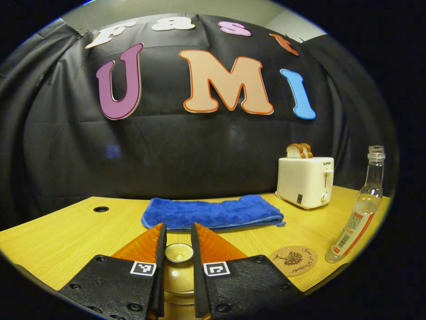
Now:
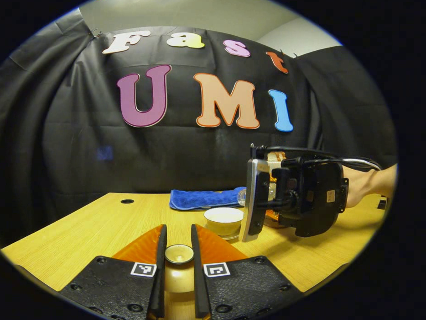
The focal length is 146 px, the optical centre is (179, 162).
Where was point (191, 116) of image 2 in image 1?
[179, 100]
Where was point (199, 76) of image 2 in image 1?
[185, 53]
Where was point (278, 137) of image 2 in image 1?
[299, 127]
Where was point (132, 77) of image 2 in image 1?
[108, 64]
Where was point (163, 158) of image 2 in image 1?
[146, 156]
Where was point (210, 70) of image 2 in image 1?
[202, 47]
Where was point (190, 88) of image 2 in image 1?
[176, 67]
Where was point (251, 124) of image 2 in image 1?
[262, 108]
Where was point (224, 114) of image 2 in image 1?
[223, 96]
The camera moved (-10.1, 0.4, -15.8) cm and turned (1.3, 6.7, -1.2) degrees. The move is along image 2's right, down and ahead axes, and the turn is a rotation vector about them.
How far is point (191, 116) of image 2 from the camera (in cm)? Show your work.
In image 1: (179, 100)
Lens distortion: too large to triangulate
Depth ≈ 61.6 cm
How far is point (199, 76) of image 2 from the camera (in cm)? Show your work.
In image 1: (185, 53)
Lens distortion: too large to triangulate
Depth ≈ 57.6 cm
